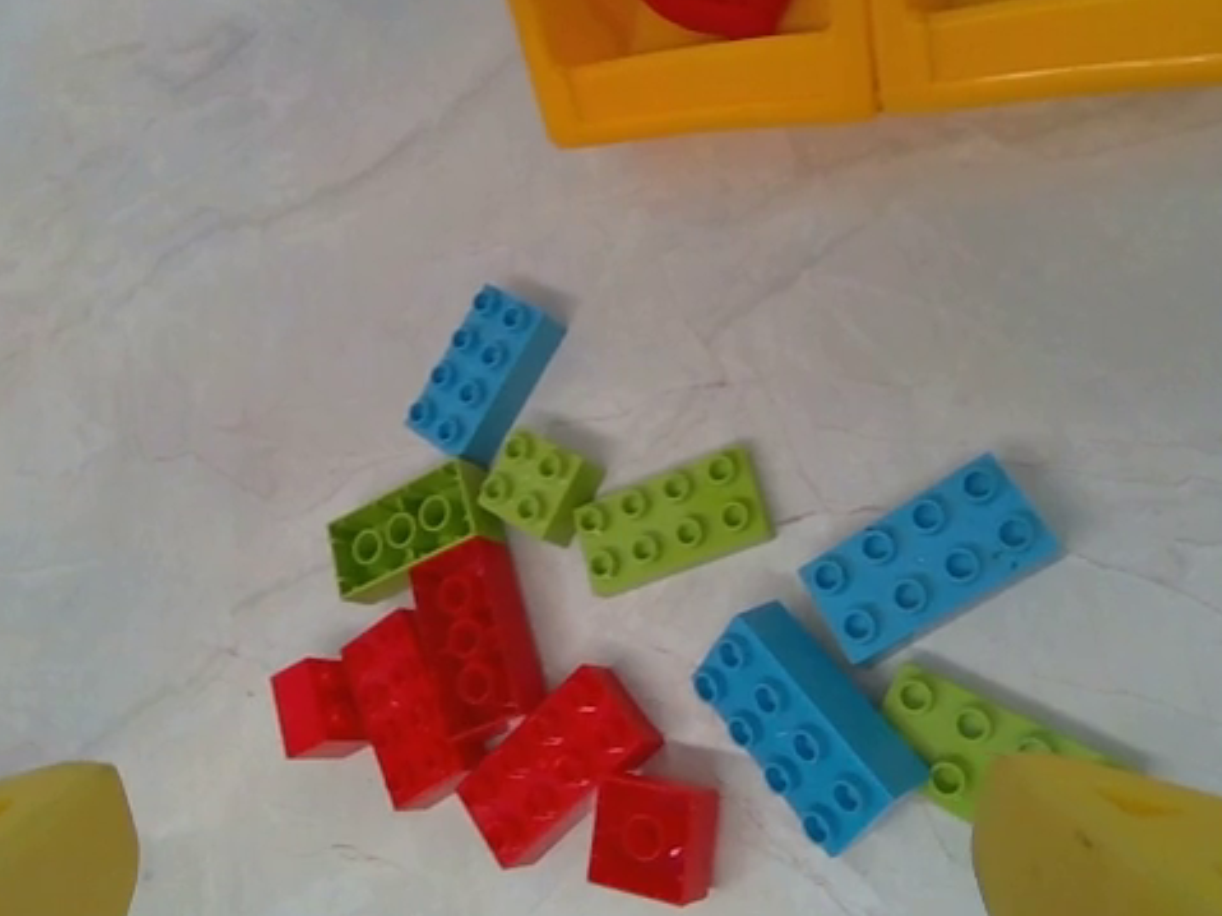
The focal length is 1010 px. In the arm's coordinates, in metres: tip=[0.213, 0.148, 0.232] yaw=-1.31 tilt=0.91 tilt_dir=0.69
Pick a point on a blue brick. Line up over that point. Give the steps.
Blue brick: pixel (838, 761)
Spot straight below the gripper: (923, 795)
Offset right in the picture: about -0.020 m
Offset up in the picture: about 0.008 m
Picture right, in the arm's axes = (cos(yaw), sin(yaw)) = (cos(-1.31), sin(-1.31)) = (0.258, -0.966)
Picture up, in the arm's axes = (-sin(yaw), cos(yaw)) = (0.966, 0.258)
Move = offset right * picture right + offset up * picture up = -0.020 * (0.258, -0.966) + 0.008 * (0.966, 0.258) = (0.003, 0.021) m
Goal = tip + move = (0.213, 0.148) + (0.003, 0.021) = (0.216, 0.169) m
Length of the move = sqrt(0.003^2 + 0.021^2) = 0.021 m
Lined up to begin with (within 0.02 m)? 0.021 >= 0.02, so no
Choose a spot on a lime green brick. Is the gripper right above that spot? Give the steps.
Lime green brick: pixel (957, 728)
Spot straight below the gripper: (923, 795)
Offset right in the picture: about 0.010 m
Offset up in the picture: about 0.017 m
Picture right, in the arm's axes = (cos(yaw), sin(yaw)) = (cos(-1.31), sin(-1.31)) = (0.258, -0.966)
Picture up, in the arm's axes = (-sin(yaw), cos(yaw)) = (0.966, 0.258)
Move = offset right * picture right + offset up * picture up = 0.010 * (0.258, -0.966) + 0.017 * (0.966, 0.258) = (0.019, -0.005) m
Goal = tip + move = (0.213, 0.148) + (0.019, -0.005) = (0.232, 0.143) m
Length of the move = sqrt(0.019^2 + (-0.005)^2) = 0.01965 m
Lined up (within 0.02 m)? 0.01965 < 0.02, so yes
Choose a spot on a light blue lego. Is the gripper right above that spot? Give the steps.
Light blue lego: pixel (470, 404)
Spot straight below the gripper: (923, 795)
Offset right in the picture: about -0.141 m
Offset up in the picture: about 0.136 m
Picture right, in the arm's axes = (cos(yaw), sin(yaw)) = (cos(-1.31), sin(-1.31)) = (0.258, -0.966)
Picture up, in the arm's axes = (-sin(yaw), cos(yaw)) = (0.966, 0.258)
Move = offset right * picture right + offset up * picture up = -0.141 * (0.258, -0.966) + 0.136 * (0.966, 0.258) = (0.095, 0.171) m
Goal = tip + move = (0.213, 0.148) + (0.095, 0.171) = (0.308, 0.319) m
Length of the move = sqrt(0.095^2 + 0.171^2) = 0.196 m
Lined up (within 0.02 m)? 0.196 >= 0.02, so no
